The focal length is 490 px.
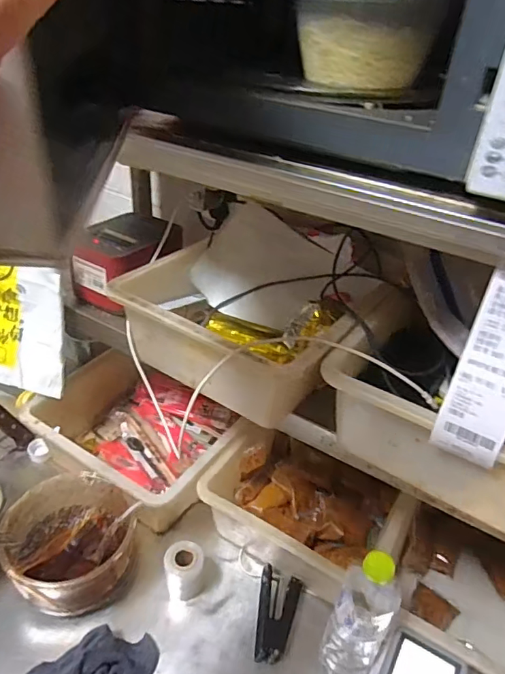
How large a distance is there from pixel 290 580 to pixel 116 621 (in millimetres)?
246

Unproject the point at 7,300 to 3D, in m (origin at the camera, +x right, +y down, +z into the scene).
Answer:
(-0.385, -0.057, 0.772)

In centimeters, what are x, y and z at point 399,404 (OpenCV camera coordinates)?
(14.1, 6.5, 47.1)

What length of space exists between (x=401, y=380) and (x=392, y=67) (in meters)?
0.312

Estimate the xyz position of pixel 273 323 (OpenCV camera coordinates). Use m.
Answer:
(0.030, -0.019, 0.708)

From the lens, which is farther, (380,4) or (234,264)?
(234,264)

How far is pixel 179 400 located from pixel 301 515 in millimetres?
335

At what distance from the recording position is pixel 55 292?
72.9cm

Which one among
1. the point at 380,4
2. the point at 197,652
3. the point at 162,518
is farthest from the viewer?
the point at 162,518

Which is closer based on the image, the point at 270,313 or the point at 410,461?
the point at 410,461

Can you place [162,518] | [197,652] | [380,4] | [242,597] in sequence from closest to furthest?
[380,4] → [197,652] → [242,597] → [162,518]

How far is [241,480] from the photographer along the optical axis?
808mm

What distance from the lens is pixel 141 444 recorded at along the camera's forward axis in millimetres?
902

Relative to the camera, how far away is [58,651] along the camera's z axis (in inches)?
24.94

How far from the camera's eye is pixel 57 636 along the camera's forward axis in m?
0.645

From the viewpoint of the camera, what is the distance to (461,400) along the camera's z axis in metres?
0.425

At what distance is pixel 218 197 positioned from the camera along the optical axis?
32.91 inches

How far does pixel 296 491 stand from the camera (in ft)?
2.643

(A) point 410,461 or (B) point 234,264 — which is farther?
(B) point 234,264

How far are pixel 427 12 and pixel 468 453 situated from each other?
0.403m

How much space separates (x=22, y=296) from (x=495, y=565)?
32.72 inches

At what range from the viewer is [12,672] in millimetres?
601

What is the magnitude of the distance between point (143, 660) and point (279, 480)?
1.031 ft
